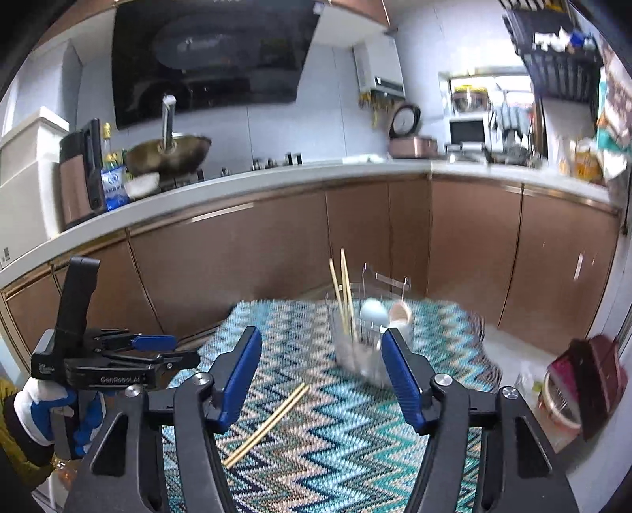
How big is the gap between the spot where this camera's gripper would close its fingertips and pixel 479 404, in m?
0.09

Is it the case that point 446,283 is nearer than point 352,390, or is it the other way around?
point 352,390

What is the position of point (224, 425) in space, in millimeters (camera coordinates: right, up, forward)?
(-34, -55, 67)

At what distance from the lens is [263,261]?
67.2 centimetres

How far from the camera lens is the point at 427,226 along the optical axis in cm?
108.8

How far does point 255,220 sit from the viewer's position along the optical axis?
0.62m

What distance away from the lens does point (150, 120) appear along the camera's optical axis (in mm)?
747

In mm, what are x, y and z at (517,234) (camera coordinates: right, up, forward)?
(777, 138, 732)

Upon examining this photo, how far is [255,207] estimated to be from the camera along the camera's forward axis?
0.61 meters

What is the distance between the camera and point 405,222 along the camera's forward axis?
0.98m

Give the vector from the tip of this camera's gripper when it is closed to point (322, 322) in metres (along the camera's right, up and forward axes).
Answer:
(0.001, -0.085, 0.410)

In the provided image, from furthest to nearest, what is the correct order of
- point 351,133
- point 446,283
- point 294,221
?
point 351,133
point 446,283
point 294,221

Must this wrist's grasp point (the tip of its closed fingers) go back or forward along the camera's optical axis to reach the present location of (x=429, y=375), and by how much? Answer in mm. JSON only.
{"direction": "back", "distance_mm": 44}

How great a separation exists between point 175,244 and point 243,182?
232 mm

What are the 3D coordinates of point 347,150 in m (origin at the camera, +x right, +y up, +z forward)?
(0.158, 0.731, 1.376)

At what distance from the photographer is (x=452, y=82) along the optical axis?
3.748 feet

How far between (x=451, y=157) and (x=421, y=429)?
1.23m

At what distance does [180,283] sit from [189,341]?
17.0cm

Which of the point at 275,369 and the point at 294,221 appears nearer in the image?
the point at 275,369

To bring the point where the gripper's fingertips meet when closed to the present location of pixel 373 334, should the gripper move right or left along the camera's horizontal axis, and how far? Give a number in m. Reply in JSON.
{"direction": "right", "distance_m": 0.068}

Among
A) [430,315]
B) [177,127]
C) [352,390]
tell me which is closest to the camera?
[352,390]

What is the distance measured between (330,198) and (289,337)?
0.44 meters

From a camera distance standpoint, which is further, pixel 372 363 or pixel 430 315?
pixel 430 315

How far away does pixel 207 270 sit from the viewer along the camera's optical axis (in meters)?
0.59

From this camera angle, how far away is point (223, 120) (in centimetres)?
94.3

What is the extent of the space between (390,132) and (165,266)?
4.987 ft

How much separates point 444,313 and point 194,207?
0.64 m
